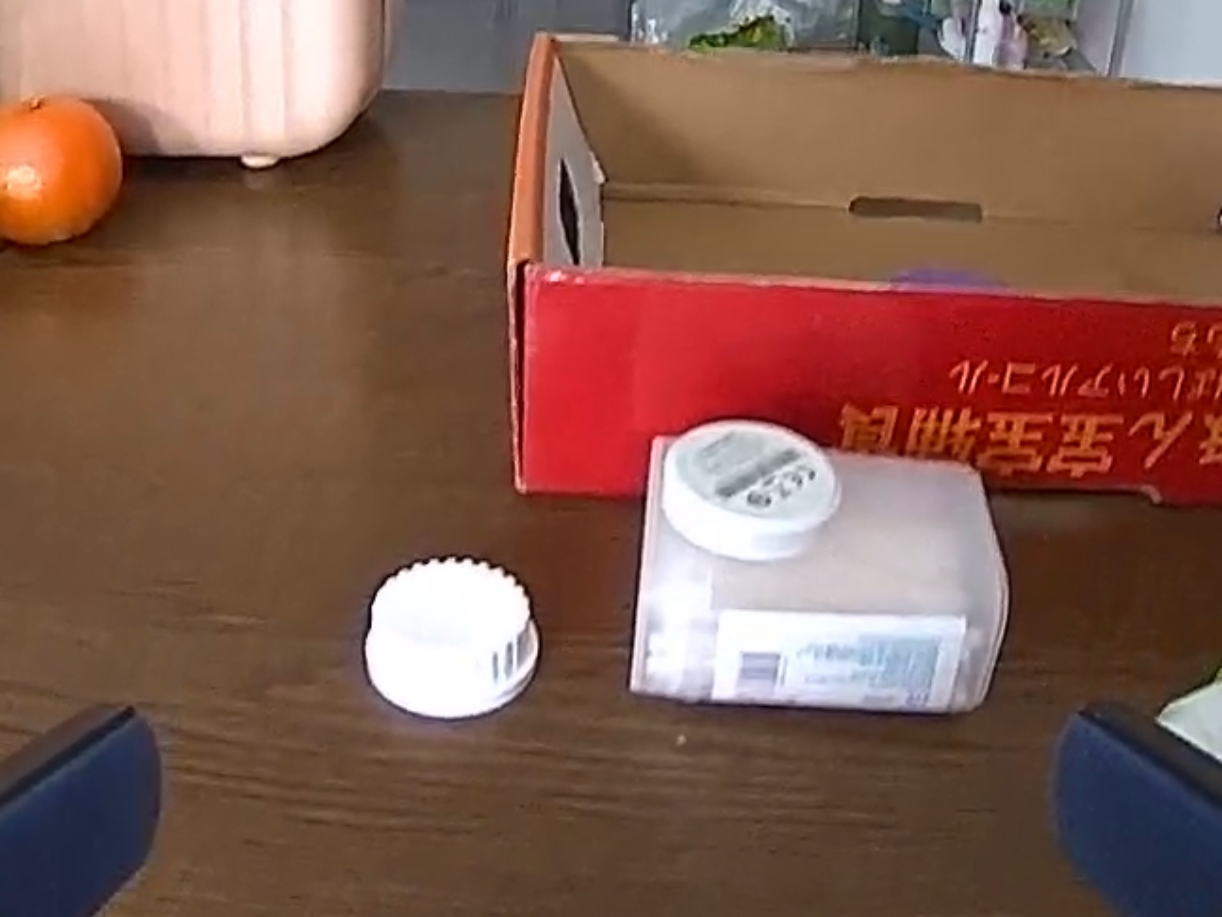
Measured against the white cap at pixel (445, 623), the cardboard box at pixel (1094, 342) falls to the right in the image.
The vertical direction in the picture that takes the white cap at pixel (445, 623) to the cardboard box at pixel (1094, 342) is up.
